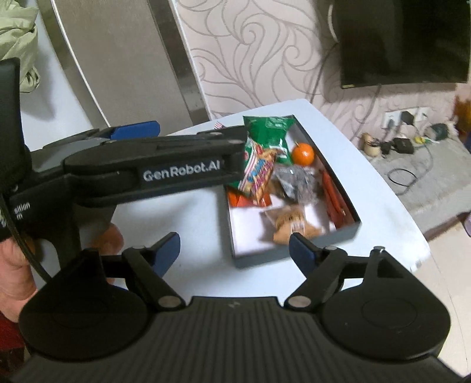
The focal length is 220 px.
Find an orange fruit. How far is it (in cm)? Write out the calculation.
Position in the image: (303, 153)
Edge pixels: (292, 151), (315, 157)
Span in pixels = √((315 - 292)² + (157 - 151)²) = 24 px
Real span ≈ 4.2 cm
Distance from the camera = focal length · real span / span in pixels = 220 · 4.2 / 24 = 38.5 cm
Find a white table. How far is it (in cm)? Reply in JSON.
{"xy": [188, 218], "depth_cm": 36.7}
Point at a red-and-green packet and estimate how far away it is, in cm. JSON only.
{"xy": [258, 171], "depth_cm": 30.5}
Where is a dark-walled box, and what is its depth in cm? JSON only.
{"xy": [275, 253], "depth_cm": 26.1}
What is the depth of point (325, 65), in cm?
62.3
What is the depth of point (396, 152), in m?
0.818
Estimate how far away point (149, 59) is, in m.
0.512
